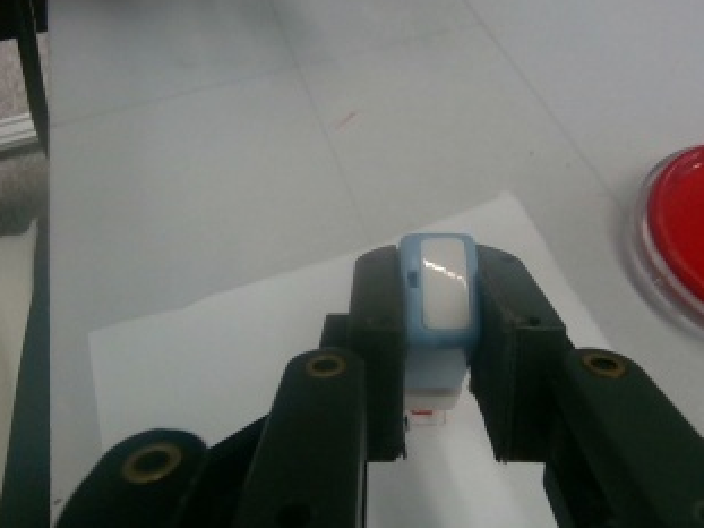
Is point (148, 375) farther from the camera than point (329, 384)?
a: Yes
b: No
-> a
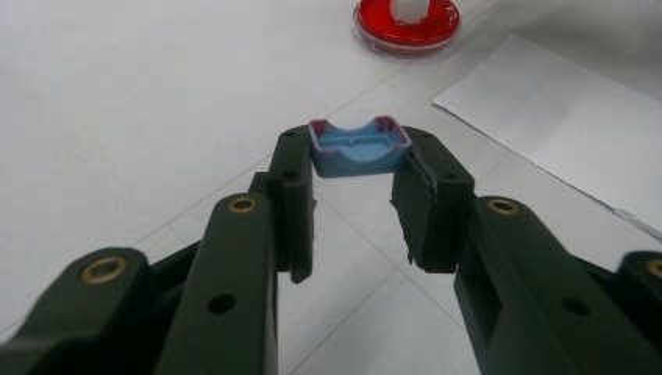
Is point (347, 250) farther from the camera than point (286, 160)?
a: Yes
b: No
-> a
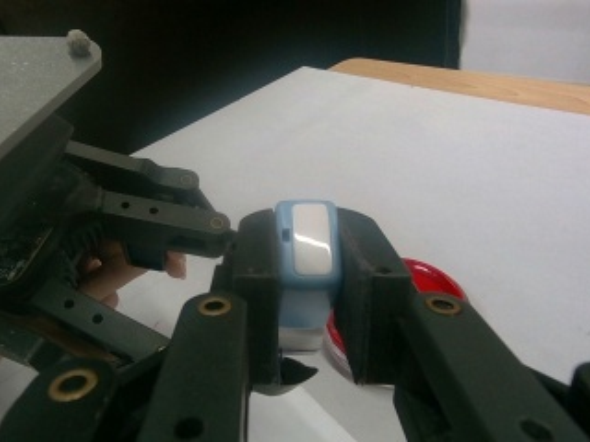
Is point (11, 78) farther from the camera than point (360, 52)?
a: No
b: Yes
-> a
